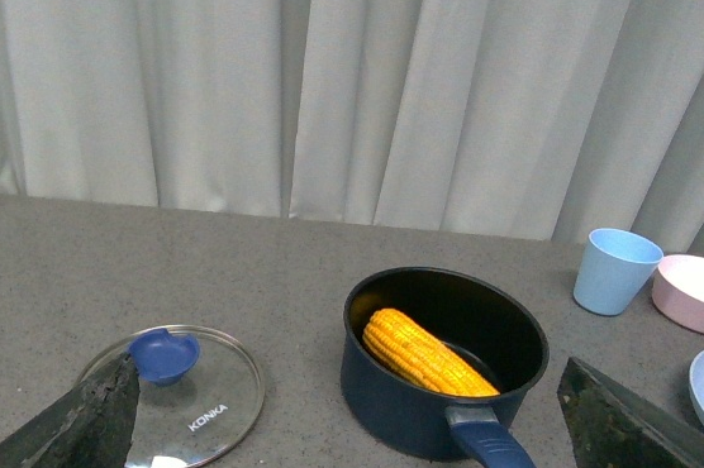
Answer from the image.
Where's the lid relative to the claw, left or right?
left

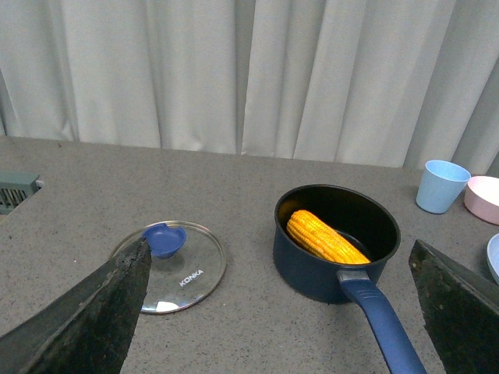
Where's the lid @ 185,276 relative to the claw, left or right?
left

